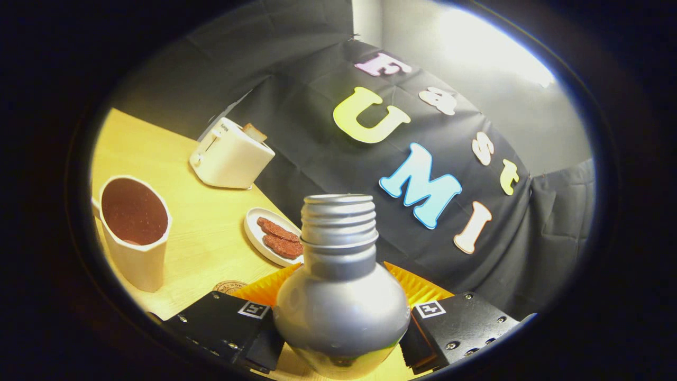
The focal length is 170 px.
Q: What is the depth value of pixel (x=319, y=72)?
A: 0.674 meters.
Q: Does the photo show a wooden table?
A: Yes.
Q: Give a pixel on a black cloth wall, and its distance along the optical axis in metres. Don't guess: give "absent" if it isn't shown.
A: (x=327, y=158), 0.661 meters
